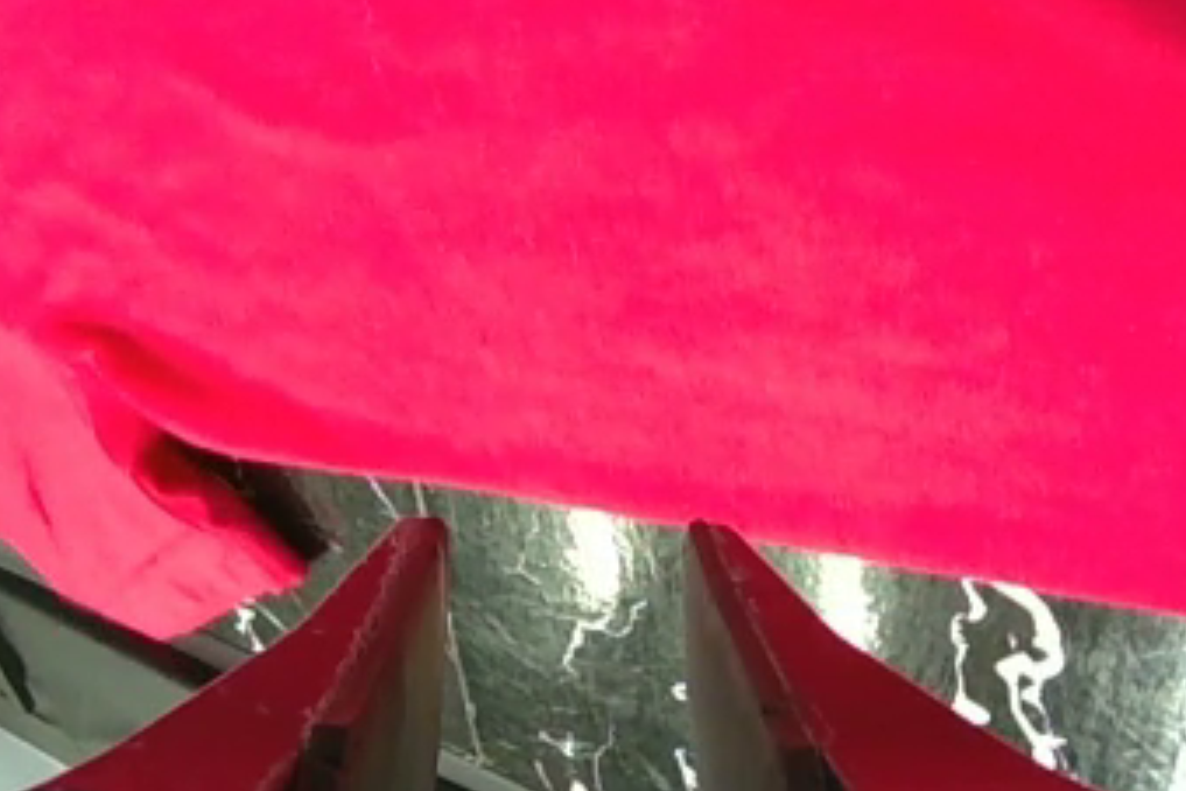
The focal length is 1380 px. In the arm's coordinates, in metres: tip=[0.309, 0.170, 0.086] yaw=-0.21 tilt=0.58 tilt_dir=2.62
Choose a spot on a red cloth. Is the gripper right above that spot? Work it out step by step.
Red cloth: at (970, 36)
Going straight down, the gripper lands at: (847, 201)
Error right in the picture ≈ 0.015 m
Error up in the picture ≈ 0.032 m
Picture right, in the arm's axes = (cos(yaw), sin(yaw)) = (cos(-0.21), sin(-0.21)) = (0.978, -0.208)
Picture up, in the arm's axes = (-sin(yaw), cos(yaw)) = (0.208, 0.978)
Move = error right × picture right + error up × picture up = 0.015 × (0.978, -0.208) + 0.032 × (0.208, 0.978) = (0.021, 0.028) m
Target = tip + move = (0.309, 0.170) + (0.021, 0.028) = (0.330, 0.198) m
Length of the move = √(0.021² + 0.028²) = 0.035 m
Lined up (within 0.02 m)? 0.035 ≥ 0.02, so no
